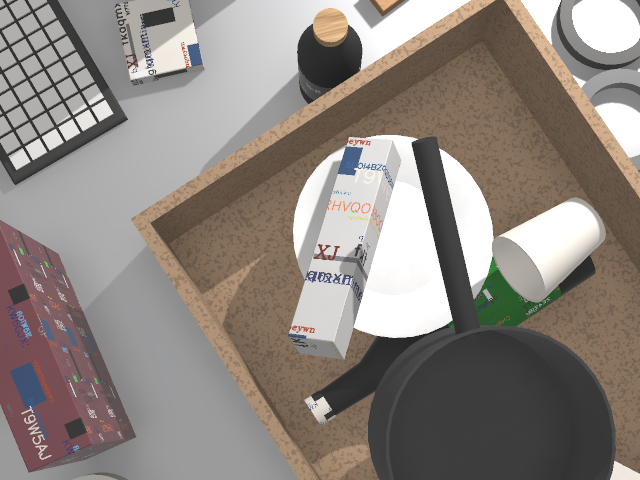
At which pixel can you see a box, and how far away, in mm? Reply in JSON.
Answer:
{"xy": [345, 248], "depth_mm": 1327}

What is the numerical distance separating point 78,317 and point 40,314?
22.1cm

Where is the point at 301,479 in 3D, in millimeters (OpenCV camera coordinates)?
(-16, 208, 1304)

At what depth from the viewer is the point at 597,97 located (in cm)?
151.4

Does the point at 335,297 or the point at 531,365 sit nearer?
the point at 335,297

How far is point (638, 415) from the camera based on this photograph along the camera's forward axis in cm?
147.6

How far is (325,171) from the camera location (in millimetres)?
1407

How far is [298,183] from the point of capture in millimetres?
1501

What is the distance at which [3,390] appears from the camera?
3.919 feet

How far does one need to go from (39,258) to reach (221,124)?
25.9cm

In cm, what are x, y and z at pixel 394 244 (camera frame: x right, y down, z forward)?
(7.0, 0.4, 141.9)

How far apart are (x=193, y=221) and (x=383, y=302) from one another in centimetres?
20.6

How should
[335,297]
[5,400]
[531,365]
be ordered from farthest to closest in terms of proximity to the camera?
[531,365]
[335,297]
[5,400]

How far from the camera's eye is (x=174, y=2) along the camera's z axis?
1.50m

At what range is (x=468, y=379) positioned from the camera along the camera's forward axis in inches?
54.47

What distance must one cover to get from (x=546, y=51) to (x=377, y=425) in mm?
366

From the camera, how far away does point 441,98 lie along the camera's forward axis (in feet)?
4.96

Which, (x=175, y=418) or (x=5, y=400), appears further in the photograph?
(x=175, y=418)
